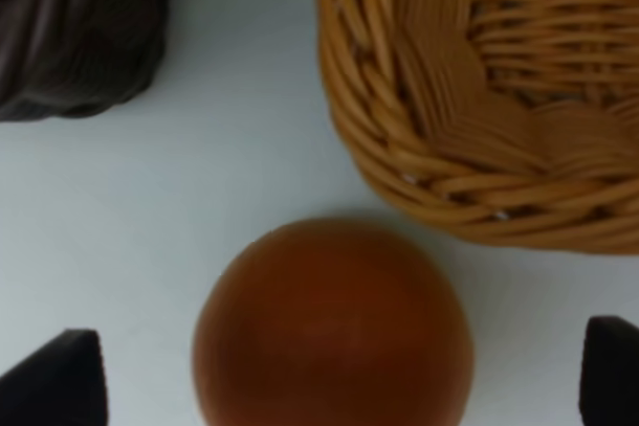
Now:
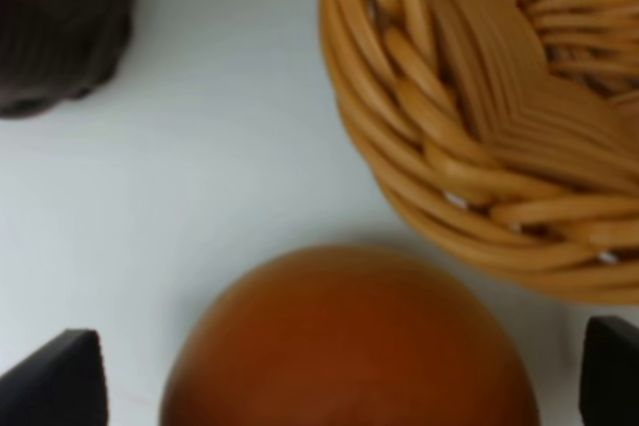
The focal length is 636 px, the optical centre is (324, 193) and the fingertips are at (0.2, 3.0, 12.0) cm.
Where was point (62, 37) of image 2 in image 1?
[122, 55]
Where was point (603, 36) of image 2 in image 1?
[530, 60]
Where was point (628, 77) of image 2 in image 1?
[548, 92]
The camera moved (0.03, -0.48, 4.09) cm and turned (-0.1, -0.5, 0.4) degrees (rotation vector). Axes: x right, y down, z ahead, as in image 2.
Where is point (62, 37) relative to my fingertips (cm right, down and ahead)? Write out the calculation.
In image 1: (122, 55)
Lens distortion: small
With the camera's turn undone = (122, 55) rotated by (0.1, 0.5, -0.4) degrees = (127, 56)
Parallax in x = 127 - 62 = 65 px
Pixels from centre = 127 - 324 = -197 px
Depth = (focal length · move right - pixels from centre · move ahead) / parallax = (636 · 0.03 - (-197) · 4.09) / 65 = (19.08 - (-805.73)) / 65 = 824.81 / 65 = 12.7 cm
Right of the camera = (x - centre x) · depth / focal length = (62 - 324) · 12.7 / 636 = -5.2 cm
Down from the camera = (y - centre y) · depth / focal length = (37 - 193) · 12.7 / 636 = -3.1 cm
Offset = (right, down, depth) - fingertips = (-5.2, -3.1, 12.7) - (0.2, 3.0, 12.0) = (-5.4, -6.1, 0.7) cm
If I closed now, would that point be between the fingertips? no
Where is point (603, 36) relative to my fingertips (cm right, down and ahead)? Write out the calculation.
In image 1: (530, 60)
Lens distortion: small
With the camera's turn undone = (530, 60) rotated by (0.1, 0.5, -0.4) degrees = (535, 57)
Parallax in x = 535 - 603 = -68 px
Pixels from centre = 535 - 324 = 211 px
Depth = (focal length · move right - pixels from centre · move ahead) / parallax = (636 · 0.03 - 211 · 4.09) / (-68) = (19.08 - 862.99) / (-68) = -843.91 / (-68) = 12.4 cm
Right of the camera = (x - centre x) · depth / focal length = (603 - 324) · 12.4 / 636 = 5.4 cm
Down from the camera = (y - centre y) · depth / focal length = (36 - 193) · 12.4 / 636 = -3.1 cm
Offset = (right, down, depth) - fingertips = (5.4, -3.1, 12.4) - (0.2, 3.0, 12.0) = (5.2, -6.1, 0.4) cm
If I closed now, would that point be between the fingertips? no
